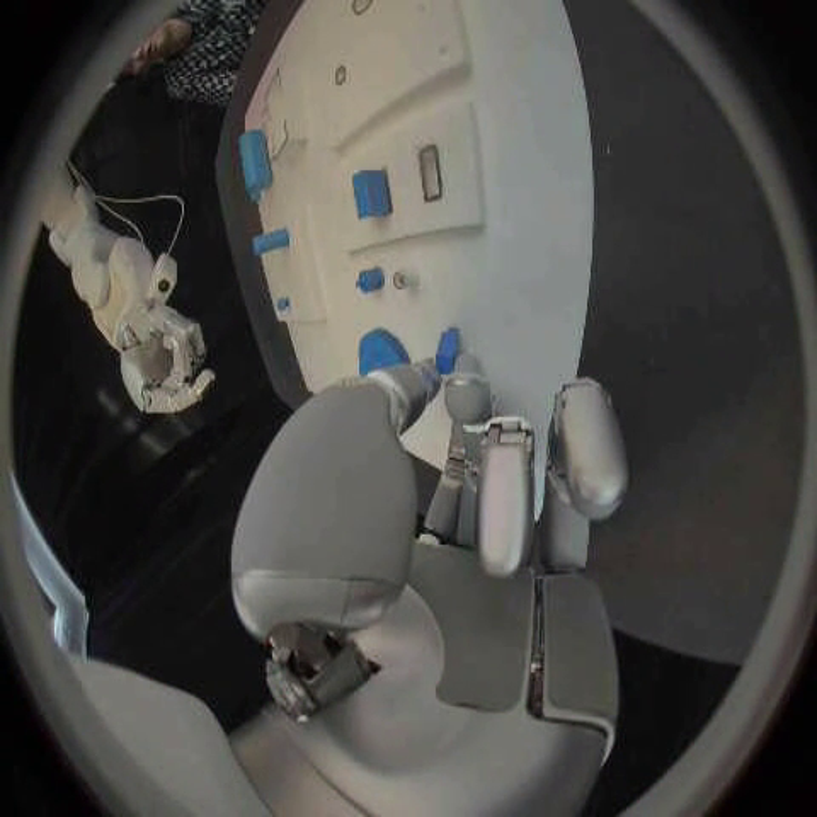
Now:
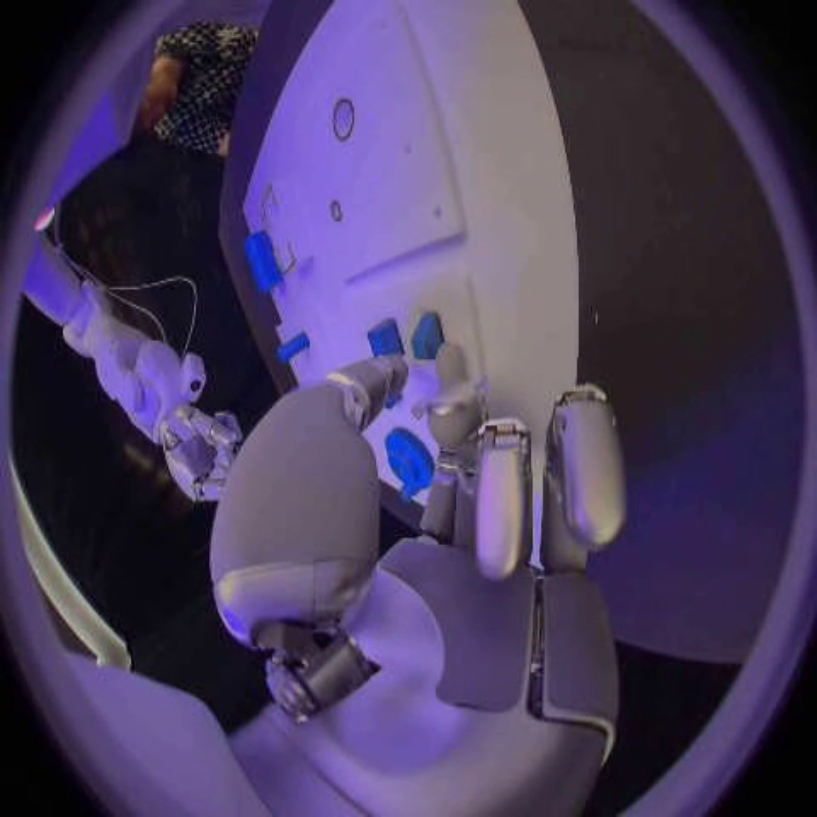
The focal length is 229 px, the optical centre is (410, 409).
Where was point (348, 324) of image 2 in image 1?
[332, 201]
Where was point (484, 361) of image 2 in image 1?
[483, 201]
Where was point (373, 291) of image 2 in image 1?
[365, 150]
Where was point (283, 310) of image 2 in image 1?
[267, 214]
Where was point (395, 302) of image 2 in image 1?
[388, 152]
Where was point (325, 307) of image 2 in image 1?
[312, 191]
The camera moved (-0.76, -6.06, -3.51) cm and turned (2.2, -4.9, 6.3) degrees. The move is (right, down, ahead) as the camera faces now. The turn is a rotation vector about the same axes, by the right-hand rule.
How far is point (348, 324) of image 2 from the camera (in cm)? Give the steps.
Match in image 1: (332, 201)
Lens distortion: too large to triangulate
Depth ≈ 19.6 cm
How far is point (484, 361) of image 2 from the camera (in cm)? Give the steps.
Match in image 1: (483, 201)
Lens distortion: too large to triangulate
Depth ≈ 12.8 cm
